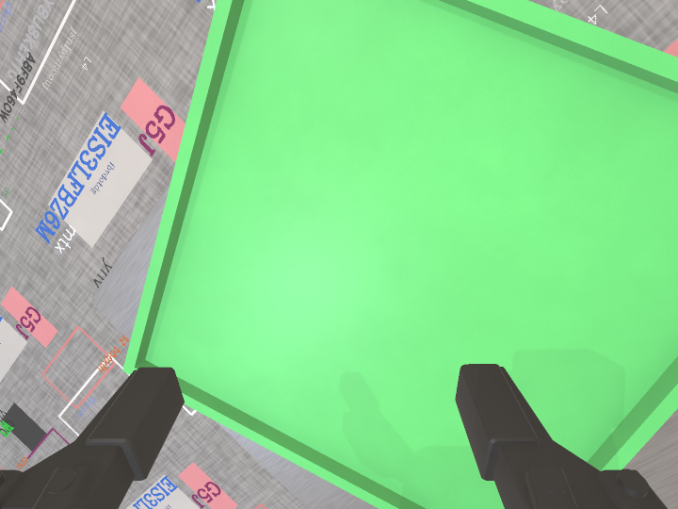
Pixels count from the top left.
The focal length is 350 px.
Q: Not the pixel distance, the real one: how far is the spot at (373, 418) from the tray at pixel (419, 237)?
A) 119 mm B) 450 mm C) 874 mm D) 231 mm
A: A)
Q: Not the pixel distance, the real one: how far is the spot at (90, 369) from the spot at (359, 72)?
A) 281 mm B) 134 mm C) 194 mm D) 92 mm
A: A)
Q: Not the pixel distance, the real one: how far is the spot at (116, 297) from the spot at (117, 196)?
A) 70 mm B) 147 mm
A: A)
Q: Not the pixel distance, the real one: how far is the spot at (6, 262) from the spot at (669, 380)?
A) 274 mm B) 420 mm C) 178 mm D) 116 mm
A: B)
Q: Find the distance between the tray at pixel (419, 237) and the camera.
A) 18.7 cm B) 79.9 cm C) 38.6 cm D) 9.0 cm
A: A)
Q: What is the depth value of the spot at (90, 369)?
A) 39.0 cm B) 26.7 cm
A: B)
